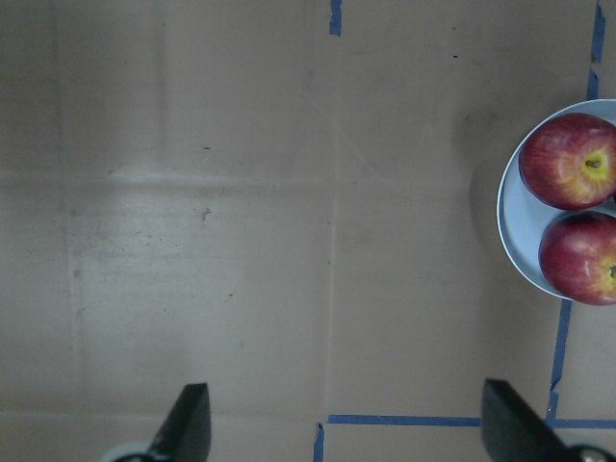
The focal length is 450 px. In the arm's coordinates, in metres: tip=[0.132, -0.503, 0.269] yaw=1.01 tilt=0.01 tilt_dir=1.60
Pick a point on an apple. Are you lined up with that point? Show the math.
Apple: at (568, 158)
Spot straight below the gripper: (322, 265)
Offset right in the image ≈ 0.189 m
Offset up in the image ≈ 0.092 m
Image right, in the arm's axes = (cos(yaw), sin(yaw)) = (cos(1.01), sin(1.01)) = (0.532, 0.847)
Image up, in the arm's axes = (-sin(yaw), cos(yaw)) = (-0.847, 0.532)
Move = offset right · image right + offset up · image up = 0.189 · (0.532, 0.847) + 0.092 · (-0.847, 0.532) = (0.023, 0.209) m
Target = tip + move = (0.132, -0.503) + (0.023, 0.209) = (0.155, -0.294) m
Length of the move = √(0.023² + 0.209²) = 0.210 m
Lined up (within 0.02 m)? 0.210 ≥ 0.02, so no
